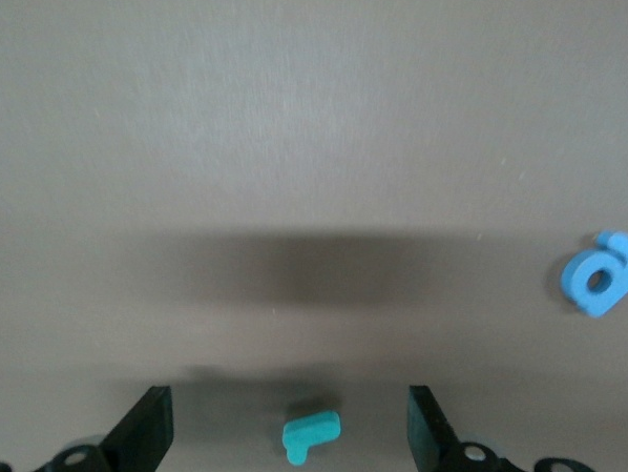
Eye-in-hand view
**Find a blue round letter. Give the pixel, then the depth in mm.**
[604, 275], 168 mm

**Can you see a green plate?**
nope

